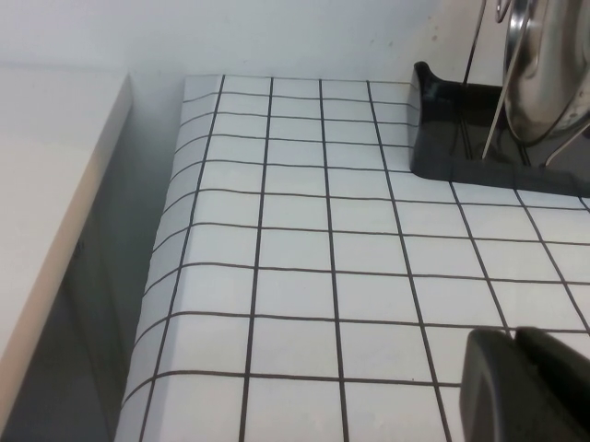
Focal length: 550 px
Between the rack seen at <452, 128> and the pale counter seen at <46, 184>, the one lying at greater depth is the rack.
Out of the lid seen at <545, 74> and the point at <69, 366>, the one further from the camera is the point at <69, 366>.
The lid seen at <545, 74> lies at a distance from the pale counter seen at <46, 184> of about sixteen inches.
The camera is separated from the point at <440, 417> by eleven inches.
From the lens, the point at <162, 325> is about thirteen inches away.
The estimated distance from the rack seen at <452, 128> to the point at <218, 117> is nine inches.
